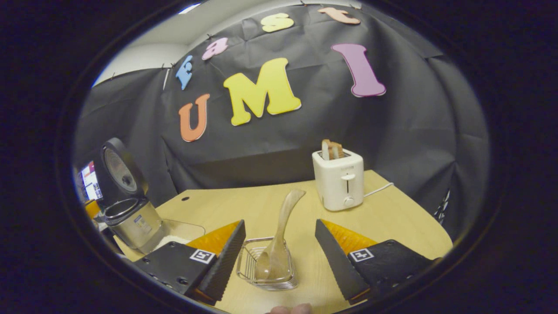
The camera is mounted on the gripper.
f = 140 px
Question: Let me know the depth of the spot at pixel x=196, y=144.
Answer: 77.8 centimetres

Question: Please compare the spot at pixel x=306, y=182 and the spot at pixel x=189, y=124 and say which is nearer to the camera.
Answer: the spot at pixel x=306, y=182

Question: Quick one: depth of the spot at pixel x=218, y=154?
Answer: 73.2 centimetres

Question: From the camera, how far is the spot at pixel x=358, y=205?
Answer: 36.3 centimetres

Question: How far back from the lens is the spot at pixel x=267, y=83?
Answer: 52.6 centimetres

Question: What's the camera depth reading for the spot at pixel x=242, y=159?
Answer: 68.9 centimetres

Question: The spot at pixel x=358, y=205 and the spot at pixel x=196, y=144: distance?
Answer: 90.1 centimetres

